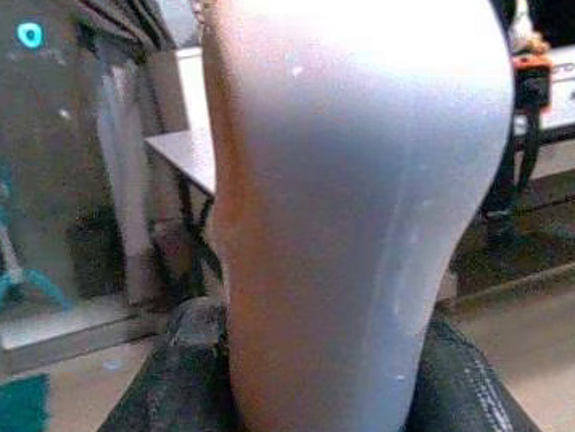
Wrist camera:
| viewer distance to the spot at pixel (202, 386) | 3 inches |
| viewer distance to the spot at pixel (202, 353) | 3 inches |
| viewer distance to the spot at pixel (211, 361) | 3 inches |
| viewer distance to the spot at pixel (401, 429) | 3 inches |
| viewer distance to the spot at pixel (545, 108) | 39 inches |
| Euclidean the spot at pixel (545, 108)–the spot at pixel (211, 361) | 40 inches |
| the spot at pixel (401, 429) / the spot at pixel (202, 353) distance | 1 inch |
